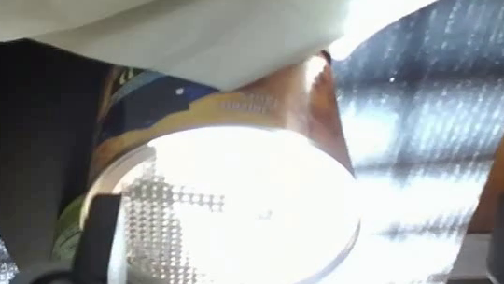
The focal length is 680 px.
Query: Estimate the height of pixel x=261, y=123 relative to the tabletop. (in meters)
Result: 0.057 m.
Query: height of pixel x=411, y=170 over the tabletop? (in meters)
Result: 0.000 m.
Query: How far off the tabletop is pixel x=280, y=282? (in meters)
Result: 0.064 m.
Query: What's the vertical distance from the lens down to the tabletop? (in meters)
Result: 0.196 m.
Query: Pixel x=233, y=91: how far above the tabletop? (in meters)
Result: 0.041 m.
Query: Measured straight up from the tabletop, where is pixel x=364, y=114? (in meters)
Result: 0.000 m.
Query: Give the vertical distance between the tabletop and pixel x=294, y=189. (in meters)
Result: 0.062 m.
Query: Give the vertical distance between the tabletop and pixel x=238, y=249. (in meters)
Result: 0.062 m.
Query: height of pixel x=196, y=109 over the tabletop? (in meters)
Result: 0.050 m.
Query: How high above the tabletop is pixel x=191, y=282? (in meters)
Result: 0.063 m.
